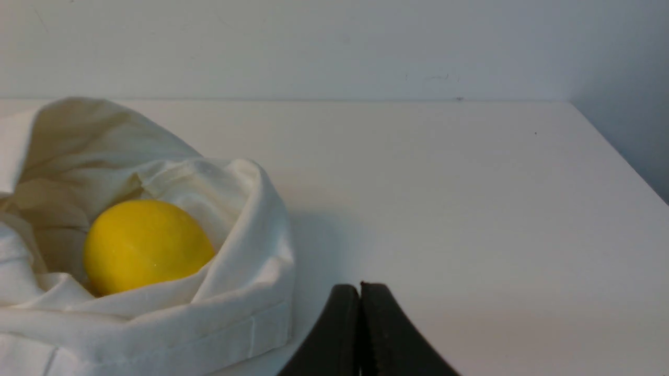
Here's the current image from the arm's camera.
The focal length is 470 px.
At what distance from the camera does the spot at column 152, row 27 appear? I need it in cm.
about 53.1cm
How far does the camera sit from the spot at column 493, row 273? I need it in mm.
about 343mm
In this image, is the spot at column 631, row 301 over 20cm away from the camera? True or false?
true
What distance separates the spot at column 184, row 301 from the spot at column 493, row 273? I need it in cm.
about 21.5cm
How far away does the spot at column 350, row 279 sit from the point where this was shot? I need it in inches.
about 12.9in
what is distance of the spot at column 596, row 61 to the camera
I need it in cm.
about 55.5cm
